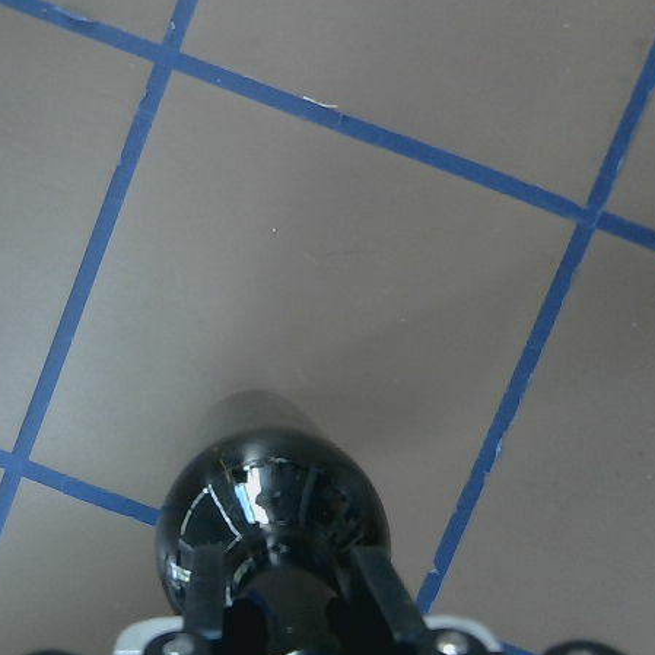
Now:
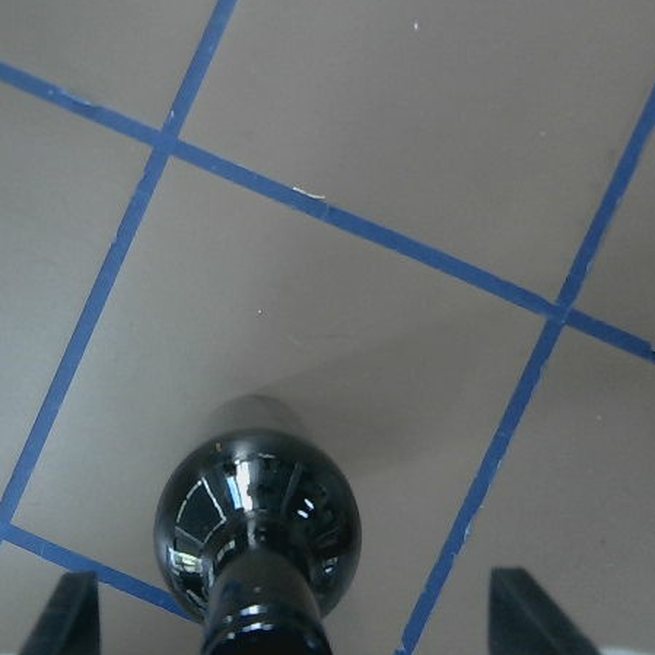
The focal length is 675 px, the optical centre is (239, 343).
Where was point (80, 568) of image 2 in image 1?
[103, 502]
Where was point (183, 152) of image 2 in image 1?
[185, 66]
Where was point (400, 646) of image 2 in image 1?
[432, 569]
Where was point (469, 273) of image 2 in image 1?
[492, 179]
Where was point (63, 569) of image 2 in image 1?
[85, 503]
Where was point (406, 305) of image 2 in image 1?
[427, 216]
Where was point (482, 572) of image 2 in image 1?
[514, 490]
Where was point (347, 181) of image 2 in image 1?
[360, 87]
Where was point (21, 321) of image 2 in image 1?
[27, 252]
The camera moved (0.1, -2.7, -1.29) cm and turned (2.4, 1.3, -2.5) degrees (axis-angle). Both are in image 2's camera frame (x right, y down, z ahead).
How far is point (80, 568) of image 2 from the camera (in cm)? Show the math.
In image 1: (103, 502)
Lens distortion: small
Without the rotation = (103, 502) rotated by (-2.4, -1.3, 2.5) degrees = (78, 526)
Parallax in y = 526 − 568 = -42 px
Pixels from centre = 526 − 343 = 183 px
Depth = (focal length × move down − pixels from centre × move ahead) ÷ parallax = (675 × (-2.7) − 183 × (-1.29)) ÷ (-42) = (-1822.5 − (-236.07)) ÷ (-42) = -1586.43 ÷ (-42) = 37.8 cm
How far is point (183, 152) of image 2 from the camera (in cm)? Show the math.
In image 1: (185, 66)
Lens distortion: small
Without the rotation = (185, 66) rotated by (-2.4, -1.3, 2.5) degrees = (182, 96)
Parallax in y = 96 − 152 = -56 px
Pixels from centre = 96 − 343 = -247 px
Depth = (focal length × move down − pixels from centre × move ahead) ÷ parallax = (675 × (-2.7) − (-247) × (-1.29)) ÷ (-56) = (-1822.5 − 318.63) ÷ (-56) = -2141.13 ÷ (-56) = 38.2 cm
